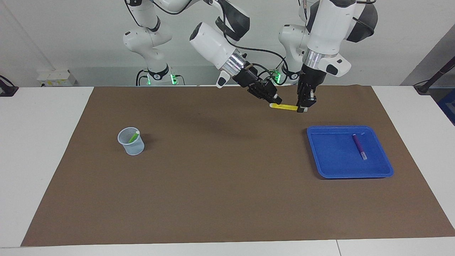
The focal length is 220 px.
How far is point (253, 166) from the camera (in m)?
0.960
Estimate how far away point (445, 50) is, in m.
2.151
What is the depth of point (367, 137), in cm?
105.4
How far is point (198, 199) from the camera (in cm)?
87.1
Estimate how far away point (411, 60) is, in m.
1.944
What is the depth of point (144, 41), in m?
1.088
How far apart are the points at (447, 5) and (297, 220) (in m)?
1.950
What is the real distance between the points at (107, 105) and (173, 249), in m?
0.792
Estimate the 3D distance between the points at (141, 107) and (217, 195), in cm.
61.6
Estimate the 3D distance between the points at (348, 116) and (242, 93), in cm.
56.5
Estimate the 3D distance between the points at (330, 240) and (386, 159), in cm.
46.2
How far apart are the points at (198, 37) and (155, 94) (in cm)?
64.9
